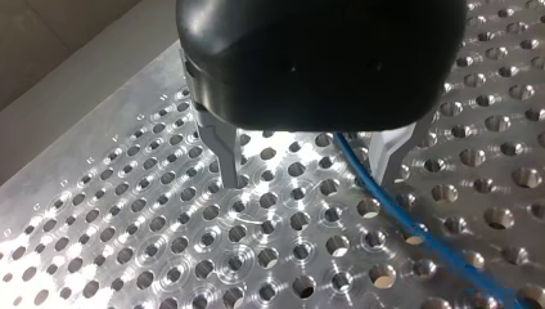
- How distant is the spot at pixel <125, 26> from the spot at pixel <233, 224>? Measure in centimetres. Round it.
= 230
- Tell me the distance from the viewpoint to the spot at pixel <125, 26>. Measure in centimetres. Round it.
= 217
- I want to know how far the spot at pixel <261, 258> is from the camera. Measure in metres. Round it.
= 0.16
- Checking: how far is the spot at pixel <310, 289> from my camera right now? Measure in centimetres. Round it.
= 15
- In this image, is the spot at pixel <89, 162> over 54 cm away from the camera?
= No.
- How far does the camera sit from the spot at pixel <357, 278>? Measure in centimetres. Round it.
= 14
